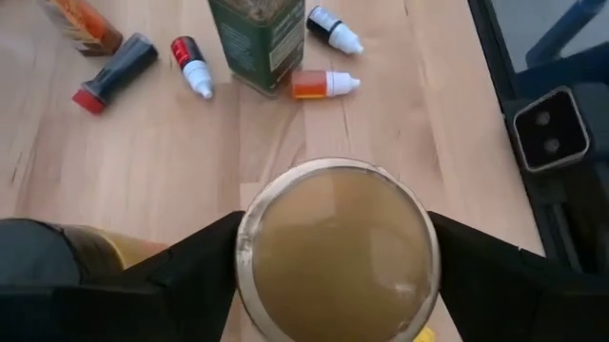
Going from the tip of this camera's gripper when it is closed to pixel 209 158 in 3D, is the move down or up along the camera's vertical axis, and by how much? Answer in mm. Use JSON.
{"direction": "up", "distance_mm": 30}

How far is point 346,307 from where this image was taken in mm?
83

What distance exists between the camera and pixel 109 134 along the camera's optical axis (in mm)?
215

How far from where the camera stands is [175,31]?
9.59 inches

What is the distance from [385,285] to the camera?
0.09 m

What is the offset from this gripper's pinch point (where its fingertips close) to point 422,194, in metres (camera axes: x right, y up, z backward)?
(0.069, 0.005, -0.102)

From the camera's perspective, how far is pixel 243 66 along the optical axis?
0.21 m

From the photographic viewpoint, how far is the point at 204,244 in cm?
7.9

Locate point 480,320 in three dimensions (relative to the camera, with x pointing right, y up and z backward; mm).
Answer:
(43, -37, -76)

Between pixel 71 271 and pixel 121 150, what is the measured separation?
0.485 feet

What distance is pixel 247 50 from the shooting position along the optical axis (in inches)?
7.40

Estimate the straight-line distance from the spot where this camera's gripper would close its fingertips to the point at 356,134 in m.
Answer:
0.13

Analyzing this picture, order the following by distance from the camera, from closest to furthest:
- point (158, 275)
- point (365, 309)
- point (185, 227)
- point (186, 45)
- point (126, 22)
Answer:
point (158, 275) → point (365, 309) → point (185, 227) → point (186, 45) → point (126, 22)

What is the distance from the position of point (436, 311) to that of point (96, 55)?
30.1 centimetres

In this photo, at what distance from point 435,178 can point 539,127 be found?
0.07 m

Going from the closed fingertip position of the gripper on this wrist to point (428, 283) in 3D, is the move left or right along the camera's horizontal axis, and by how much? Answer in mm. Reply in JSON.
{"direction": "right", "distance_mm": 24}

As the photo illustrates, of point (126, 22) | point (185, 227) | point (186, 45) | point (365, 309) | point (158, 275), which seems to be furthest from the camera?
point (126, 22)

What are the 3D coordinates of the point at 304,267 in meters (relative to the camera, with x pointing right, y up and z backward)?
(-0.001, -0.026, -0.085)

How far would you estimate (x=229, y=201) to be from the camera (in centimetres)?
20.4

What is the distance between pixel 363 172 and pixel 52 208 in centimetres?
21.1

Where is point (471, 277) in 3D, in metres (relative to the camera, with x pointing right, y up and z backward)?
(0.042, -0.027, -0.078)

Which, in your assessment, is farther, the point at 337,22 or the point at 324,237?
the point at 337,22

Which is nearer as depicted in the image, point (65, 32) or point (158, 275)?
point (158, 275)

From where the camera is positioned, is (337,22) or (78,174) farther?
(337,22)

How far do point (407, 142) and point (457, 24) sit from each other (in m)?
0.12

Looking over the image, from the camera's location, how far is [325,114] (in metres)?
0.23
